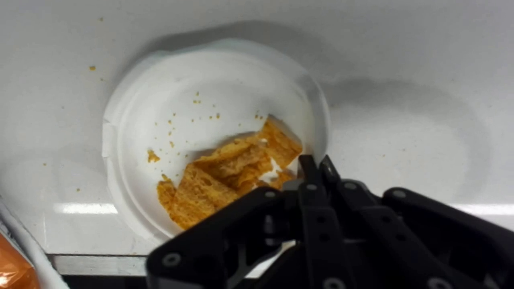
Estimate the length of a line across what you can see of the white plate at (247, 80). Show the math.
True size ≈ 14.2 cm
Edges: (107, 174), (304, 70)
Size in the image = √((304 - 107)² + (174 - 70)²) = 223 px
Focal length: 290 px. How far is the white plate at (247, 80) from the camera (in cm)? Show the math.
Distance from the camera = focal length × true size / size in the image = 290 × 14.2 / 223 = 18.5 cm
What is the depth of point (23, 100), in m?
0.191
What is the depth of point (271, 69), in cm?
16.9
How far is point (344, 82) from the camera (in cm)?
17.5
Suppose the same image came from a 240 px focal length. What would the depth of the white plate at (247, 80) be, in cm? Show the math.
Distance from the camera = focal length × true size / size in the image = 240 × 14.2 / 223 = 15.3 cm
